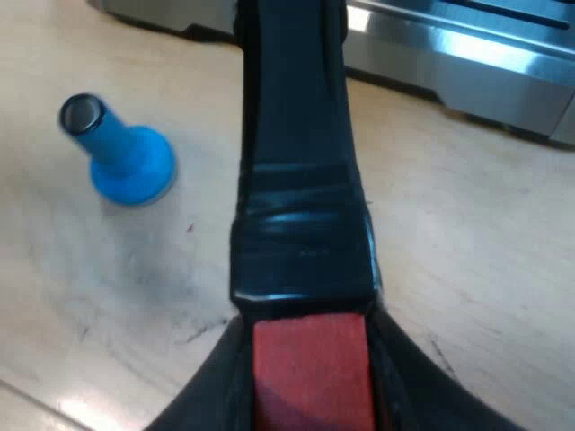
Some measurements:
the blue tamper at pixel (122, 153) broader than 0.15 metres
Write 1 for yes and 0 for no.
0
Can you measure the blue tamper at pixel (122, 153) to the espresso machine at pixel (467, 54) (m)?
0.186 metres
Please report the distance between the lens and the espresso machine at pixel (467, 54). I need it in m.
0.276 metres
